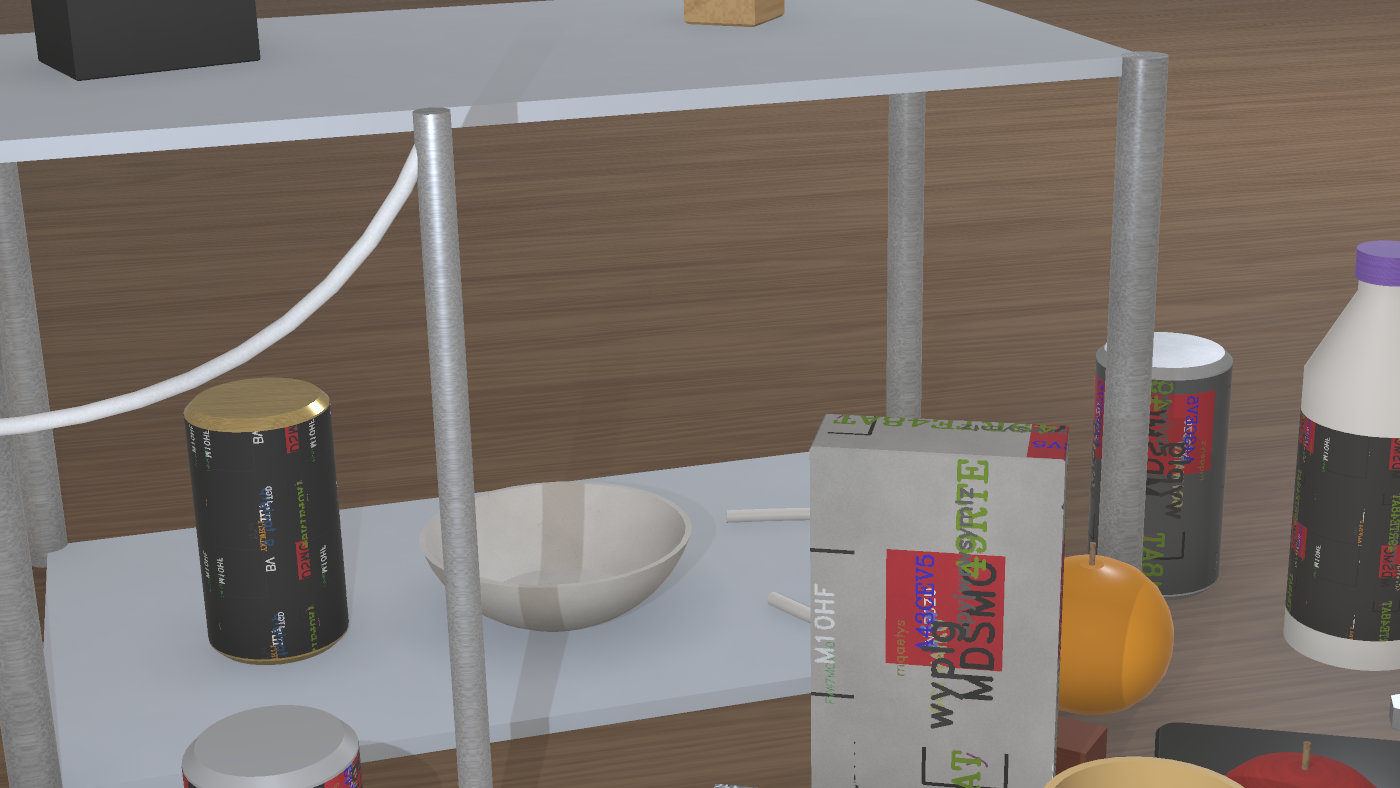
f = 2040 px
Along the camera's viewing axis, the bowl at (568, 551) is 1.04m out.
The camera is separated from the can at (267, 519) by 0.92m.
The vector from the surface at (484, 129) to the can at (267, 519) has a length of 1.28m.
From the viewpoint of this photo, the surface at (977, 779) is 0.79m away.
